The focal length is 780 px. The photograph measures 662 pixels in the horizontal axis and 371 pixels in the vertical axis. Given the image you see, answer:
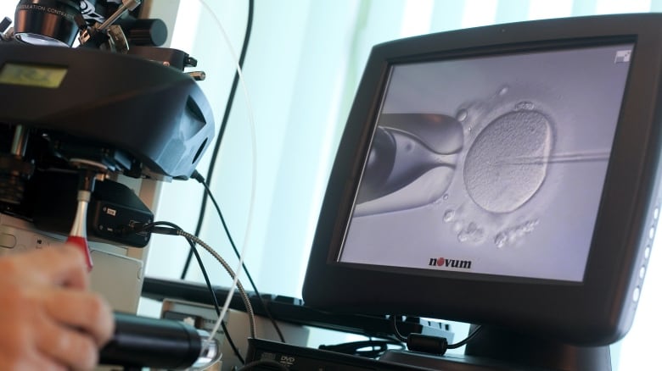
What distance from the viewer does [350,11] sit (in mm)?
1785

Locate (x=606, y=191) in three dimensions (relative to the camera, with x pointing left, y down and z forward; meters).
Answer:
(-0.27, 0.01, 0.77)

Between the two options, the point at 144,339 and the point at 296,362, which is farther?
the point at 296,362

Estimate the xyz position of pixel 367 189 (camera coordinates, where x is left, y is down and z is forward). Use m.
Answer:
(-0.05, 0.00, 0.98)

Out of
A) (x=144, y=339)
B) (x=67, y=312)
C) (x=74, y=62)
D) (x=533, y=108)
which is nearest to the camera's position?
(x=67, y=312)

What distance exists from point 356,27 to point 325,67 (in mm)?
114

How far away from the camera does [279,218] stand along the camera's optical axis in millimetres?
1753

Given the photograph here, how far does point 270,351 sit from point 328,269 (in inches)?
5.9

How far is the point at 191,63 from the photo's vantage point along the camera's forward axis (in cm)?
97

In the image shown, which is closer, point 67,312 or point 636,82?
point 67,312

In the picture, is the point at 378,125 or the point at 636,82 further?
the point at 378,125

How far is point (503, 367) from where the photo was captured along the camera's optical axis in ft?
2.61

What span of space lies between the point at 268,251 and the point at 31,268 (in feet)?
4.25

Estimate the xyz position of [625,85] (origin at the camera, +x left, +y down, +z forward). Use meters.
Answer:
(-0.30, -0.10, 0.81)

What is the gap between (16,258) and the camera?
458 mm

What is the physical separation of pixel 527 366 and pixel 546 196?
185 millimetres

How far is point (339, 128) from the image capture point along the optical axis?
5.69 feet

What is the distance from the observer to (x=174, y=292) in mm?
1340

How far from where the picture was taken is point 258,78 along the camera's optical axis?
6.08 ft

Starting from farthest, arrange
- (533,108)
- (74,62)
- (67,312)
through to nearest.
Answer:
(533,108) → (74,62) → (67,312)

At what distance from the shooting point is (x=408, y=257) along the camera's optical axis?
90 centimetres

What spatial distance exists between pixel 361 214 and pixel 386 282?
0.11 m

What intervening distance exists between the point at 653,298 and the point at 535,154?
22.8 inches
